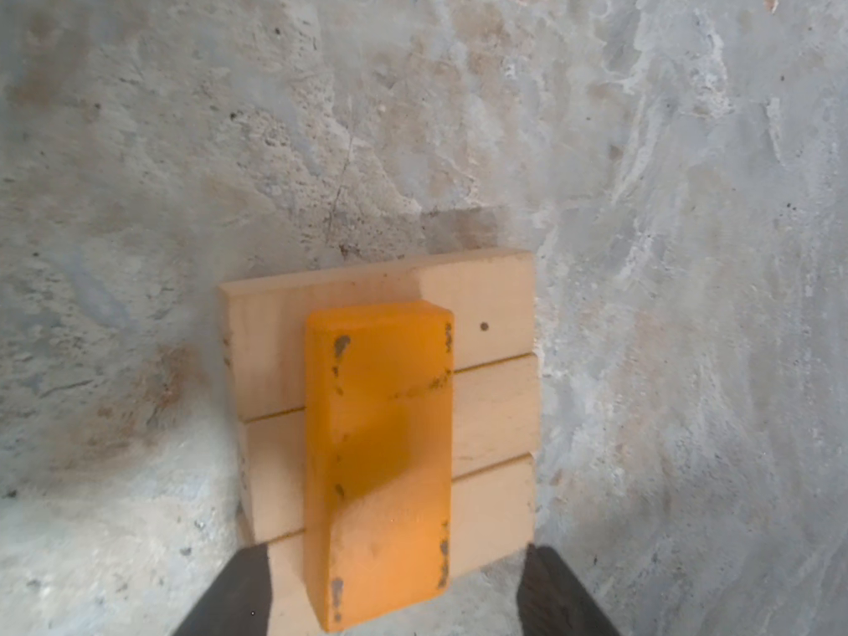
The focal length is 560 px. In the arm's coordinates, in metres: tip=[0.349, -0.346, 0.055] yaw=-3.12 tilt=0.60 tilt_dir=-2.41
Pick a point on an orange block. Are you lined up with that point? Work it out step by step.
Orange block: pixel (377, 466)
Where the gripper would land if it went straight down: (352, 528)
Error right in the image ≈ 0.005 m
Error up in the image ≈ 0.011 m
Image right, in the arm's axes = (cos(yaw), sin(yaw)) = (cos(-3.12), sin(-3.12)) = (-1.000, -0.022)
Image up, in the arm's axes = (-sin(yaw), cos(yaw)) = (0.022, -1.000)
Move = error right · image right + error up · image up = 0.005 · (-1.000, -0.022) + 0.011 · (0.022, -1.000) = (-0.005, -0.011) m
Target = tip + move = (0.349, -0.346) + (-0.005, -0.011) = (0.344, -0.357) m
Distance to move = √((-0.005)² + (-0.011)²) = 0.012 m
Lined up (within 0.02 m)? 0.012 < 0.02, so yes
